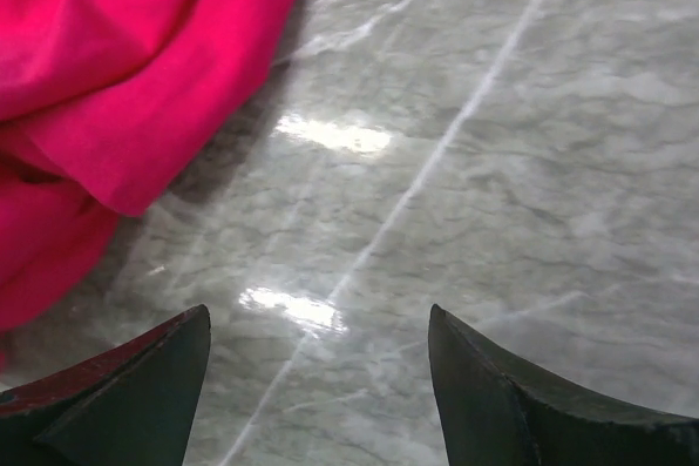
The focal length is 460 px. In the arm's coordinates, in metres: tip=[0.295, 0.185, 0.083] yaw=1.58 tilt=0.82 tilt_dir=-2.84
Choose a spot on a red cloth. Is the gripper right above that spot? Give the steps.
Red cloth: at (90, 88)
Where the gripper would land: (367, 286)
Gap right in the image: about -0.106 m
Gap up in the image: about 0.086 m
Image right, in the arm's axes = (cos(yaw), sin(yaw)) = (cos(1.58), sin(1.58)) = (-0.009, 1.000)
Image up, in the arm's axes = (-sin(yaw), cos(yaw)) = (-1.000, -0.009)
Move = gap right * image right + gap up * image up = -0.106 * (-0.009, 1.000) + 0.086 * (-1.000, -0.009) = (-0.085, -0.107) m
Goal = tip + move = (0.295, 0.185) + (-0.085, -0.107) = (0.210, 0.078) m
Distance to move = sqrt((-0.085)^2 + (-0.107)^2) = 0.137 m
Lined up (within 0.02 m)? 0.137 >= 0.02, so no
